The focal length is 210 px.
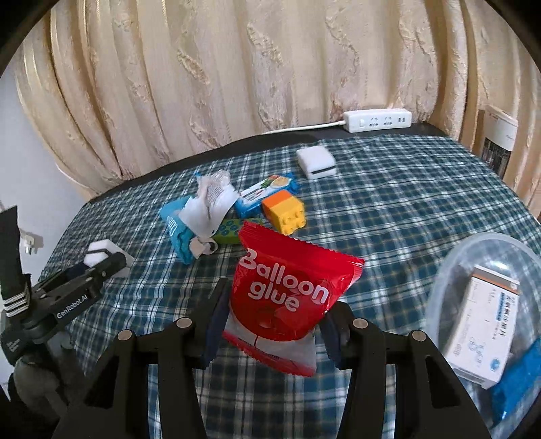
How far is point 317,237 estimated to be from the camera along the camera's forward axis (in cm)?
22.3

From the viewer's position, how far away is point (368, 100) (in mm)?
385

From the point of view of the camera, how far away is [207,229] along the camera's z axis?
0.237 meters

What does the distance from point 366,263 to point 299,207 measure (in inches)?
3.61

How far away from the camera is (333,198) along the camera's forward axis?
0.264 m

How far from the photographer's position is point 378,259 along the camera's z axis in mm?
185

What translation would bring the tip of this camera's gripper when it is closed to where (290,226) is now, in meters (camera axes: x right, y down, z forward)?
(0.020, -0.040, 0.100)

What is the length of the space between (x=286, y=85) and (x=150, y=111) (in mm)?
314

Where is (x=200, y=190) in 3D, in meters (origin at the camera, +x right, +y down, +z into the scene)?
(-0.093, -0.050, 0.260)

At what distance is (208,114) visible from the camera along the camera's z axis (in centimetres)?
41.6

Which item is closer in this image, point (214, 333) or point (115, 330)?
point (214, 333)

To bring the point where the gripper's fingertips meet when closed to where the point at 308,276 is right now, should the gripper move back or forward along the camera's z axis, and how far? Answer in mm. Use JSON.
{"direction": "back", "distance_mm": 39}

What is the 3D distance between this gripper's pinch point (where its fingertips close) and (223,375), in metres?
0.095

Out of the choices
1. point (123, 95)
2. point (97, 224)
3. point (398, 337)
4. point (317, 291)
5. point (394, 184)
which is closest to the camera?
point (398, 337)

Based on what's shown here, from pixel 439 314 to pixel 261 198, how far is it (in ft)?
0.747

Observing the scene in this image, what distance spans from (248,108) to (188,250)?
13.78 inches

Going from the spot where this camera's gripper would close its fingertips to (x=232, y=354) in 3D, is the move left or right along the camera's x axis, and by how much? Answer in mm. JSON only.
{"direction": "left", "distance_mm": 34}

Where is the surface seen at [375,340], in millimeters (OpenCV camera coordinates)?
(39, 41, 62)

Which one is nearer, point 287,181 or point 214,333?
point 214,333

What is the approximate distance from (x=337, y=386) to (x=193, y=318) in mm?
122

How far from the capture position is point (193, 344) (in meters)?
0.064

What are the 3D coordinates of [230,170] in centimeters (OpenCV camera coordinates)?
(-7.9, -11.4, 38.7)

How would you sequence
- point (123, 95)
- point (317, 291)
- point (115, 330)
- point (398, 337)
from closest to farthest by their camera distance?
point (398, 337)
point (317, 291)
point (115, 330)
point (123, 95)

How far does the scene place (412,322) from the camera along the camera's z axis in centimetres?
13.3

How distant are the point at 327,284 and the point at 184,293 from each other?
0.175 metres

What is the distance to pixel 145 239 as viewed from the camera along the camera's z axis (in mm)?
295

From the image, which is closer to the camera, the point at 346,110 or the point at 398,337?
the point at 398,337
